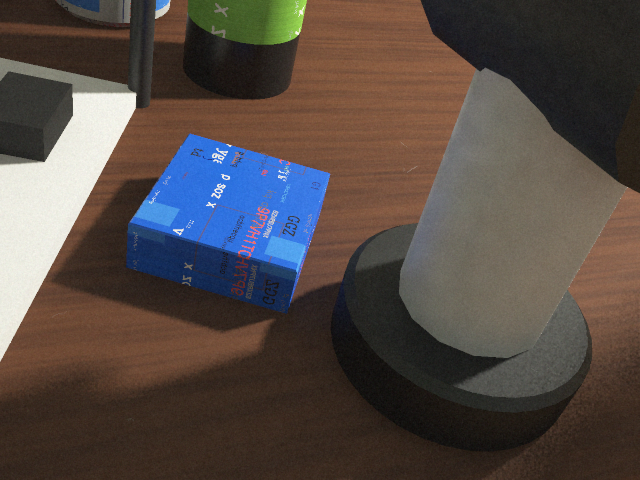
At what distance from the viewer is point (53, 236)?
1.094ft

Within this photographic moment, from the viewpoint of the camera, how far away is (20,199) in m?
0.348

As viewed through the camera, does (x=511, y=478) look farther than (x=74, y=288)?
No

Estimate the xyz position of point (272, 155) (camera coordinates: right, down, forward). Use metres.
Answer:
(-0.029, -0.051, 0.439)

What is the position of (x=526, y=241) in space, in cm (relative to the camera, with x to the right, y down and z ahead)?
(7.3, 0.1, 25.7)

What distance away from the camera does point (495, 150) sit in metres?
0.247

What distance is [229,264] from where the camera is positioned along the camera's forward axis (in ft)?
1.076

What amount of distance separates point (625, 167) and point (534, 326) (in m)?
0.099

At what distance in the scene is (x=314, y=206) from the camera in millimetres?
361

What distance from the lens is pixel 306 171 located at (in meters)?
0.383

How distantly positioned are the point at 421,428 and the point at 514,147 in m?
0.122

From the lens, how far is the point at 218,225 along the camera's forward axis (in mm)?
336

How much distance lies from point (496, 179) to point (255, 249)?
12.2cm

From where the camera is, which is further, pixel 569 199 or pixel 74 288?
pixel 74 288

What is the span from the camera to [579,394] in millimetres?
340

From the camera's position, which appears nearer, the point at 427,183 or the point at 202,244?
the point at 202,244

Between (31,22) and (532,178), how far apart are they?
15.63 inches
